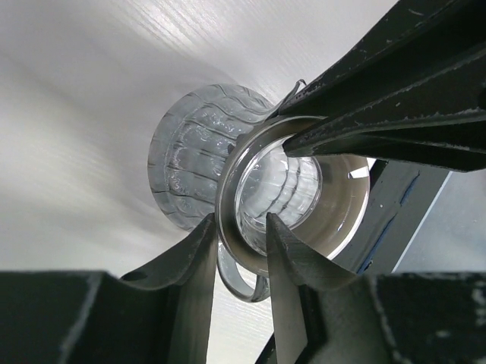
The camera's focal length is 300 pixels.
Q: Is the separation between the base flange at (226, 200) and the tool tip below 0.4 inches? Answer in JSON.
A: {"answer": false}
